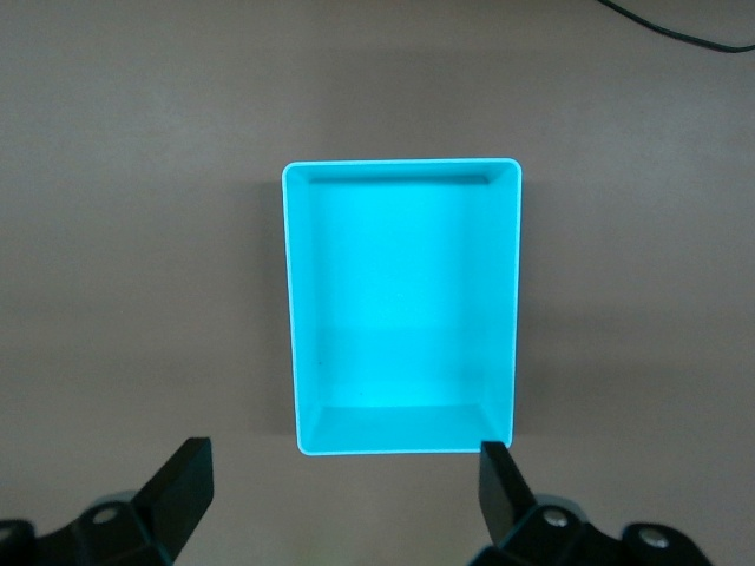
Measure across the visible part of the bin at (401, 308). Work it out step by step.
Physical size ≈ 24.5 cm
Edge pixels: (289, 309), (517, 304)
Size in pixels = √((517 − 289)² + (309 − 304)²) = 228 px
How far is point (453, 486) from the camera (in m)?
0.619
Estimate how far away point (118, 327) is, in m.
0.584
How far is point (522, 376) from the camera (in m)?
0.592
